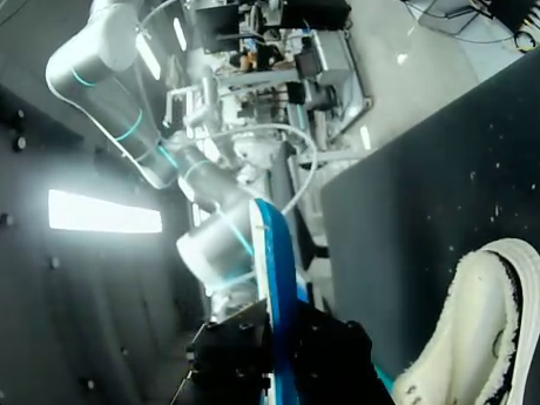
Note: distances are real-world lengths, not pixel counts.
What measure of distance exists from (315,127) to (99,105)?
2.913m

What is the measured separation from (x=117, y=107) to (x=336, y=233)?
1.905ft

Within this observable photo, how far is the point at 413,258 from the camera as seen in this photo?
273mm

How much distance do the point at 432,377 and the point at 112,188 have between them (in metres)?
3.819

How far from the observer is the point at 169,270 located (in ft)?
15.722

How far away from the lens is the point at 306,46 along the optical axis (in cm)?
172.6

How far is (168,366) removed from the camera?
11.827 feet

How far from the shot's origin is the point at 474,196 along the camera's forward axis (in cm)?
16.3

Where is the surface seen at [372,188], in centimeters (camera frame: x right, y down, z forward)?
(16.4, -2.4, 37.4)

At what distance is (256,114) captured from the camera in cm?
375.5

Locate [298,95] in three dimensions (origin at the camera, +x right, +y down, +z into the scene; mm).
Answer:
(266, -1022, 2210)

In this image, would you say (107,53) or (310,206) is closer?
(107,53)

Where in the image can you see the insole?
(276, 312)

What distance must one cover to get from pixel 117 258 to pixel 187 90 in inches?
102.89

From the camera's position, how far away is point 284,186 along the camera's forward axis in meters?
1.475

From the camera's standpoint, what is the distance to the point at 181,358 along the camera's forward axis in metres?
3.922

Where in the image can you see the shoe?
[480, 348]

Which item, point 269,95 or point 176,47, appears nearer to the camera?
point 269,95
